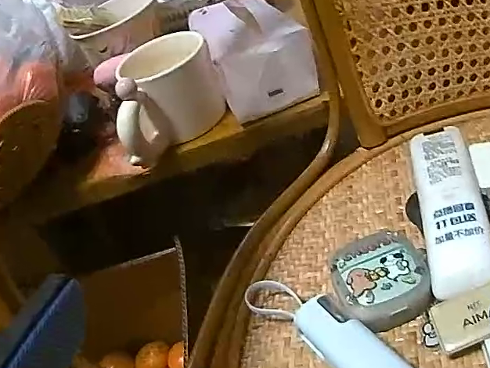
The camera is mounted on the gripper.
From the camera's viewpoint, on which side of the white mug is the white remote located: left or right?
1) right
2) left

1

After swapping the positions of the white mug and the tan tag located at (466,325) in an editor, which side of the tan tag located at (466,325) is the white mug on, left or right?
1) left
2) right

2

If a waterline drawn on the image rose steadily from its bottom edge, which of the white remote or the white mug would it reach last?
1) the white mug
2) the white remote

1

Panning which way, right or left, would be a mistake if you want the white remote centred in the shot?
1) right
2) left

2

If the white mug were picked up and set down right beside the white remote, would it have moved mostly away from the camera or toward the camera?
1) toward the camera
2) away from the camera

1

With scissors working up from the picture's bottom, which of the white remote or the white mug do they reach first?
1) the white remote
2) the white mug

1

